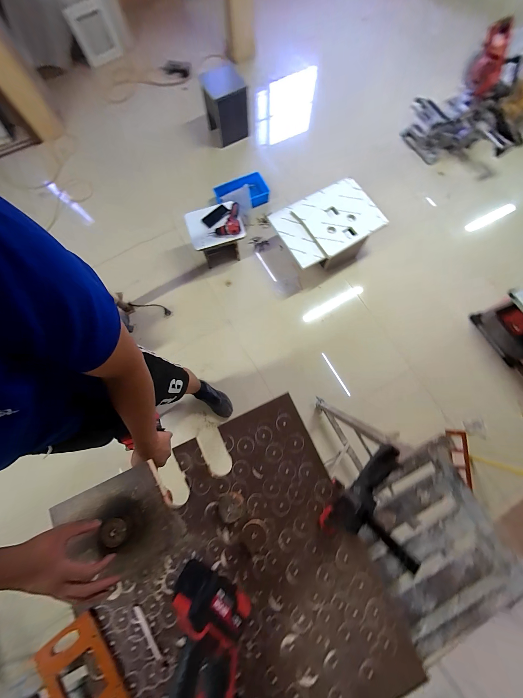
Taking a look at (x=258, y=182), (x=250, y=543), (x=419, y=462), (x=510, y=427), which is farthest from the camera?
(x=258, y=182)

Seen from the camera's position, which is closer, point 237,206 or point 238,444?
point 238,444

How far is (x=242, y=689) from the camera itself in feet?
1.397

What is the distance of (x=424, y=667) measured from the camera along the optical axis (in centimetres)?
42.5

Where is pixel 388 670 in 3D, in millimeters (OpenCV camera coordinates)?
(223, 565, 431)

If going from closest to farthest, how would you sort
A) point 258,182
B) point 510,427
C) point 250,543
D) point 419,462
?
1. point 250,543
2. point 419,462
3. point 510,427
4. point 258,182

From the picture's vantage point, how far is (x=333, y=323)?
181.0 centimetres

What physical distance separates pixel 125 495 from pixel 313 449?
395mm

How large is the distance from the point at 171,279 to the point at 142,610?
1.590m

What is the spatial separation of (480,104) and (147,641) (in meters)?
2.951

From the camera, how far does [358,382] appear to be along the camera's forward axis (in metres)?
1.626

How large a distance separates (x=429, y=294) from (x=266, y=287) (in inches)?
42.23

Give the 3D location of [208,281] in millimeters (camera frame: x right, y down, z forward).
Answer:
(-348, -445, 1618)

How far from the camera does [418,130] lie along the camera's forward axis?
71.16 inches

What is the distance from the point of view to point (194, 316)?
158.9 centimetres

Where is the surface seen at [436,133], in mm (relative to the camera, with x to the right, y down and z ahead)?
(1240, -1529, 1739)

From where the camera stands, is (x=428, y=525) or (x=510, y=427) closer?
(x=428, y=525)

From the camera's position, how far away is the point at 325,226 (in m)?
1.441

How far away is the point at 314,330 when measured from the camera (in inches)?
71.22

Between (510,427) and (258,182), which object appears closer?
(510,427)

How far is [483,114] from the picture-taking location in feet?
5.264

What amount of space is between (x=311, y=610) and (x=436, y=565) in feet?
0.840

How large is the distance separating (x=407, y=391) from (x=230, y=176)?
2.338 m
